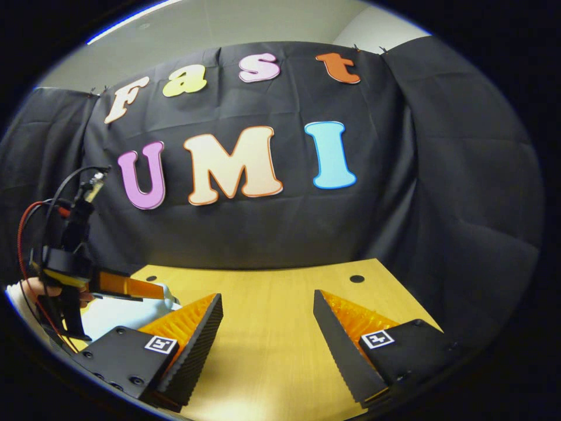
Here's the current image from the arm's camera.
front-most of point (420,270), point (294,337): point (294,337)
point (154,241) depth (m): 0.686
depth at point (193,148) (m): 0.645
point (375,135) depth value (m): 0.652
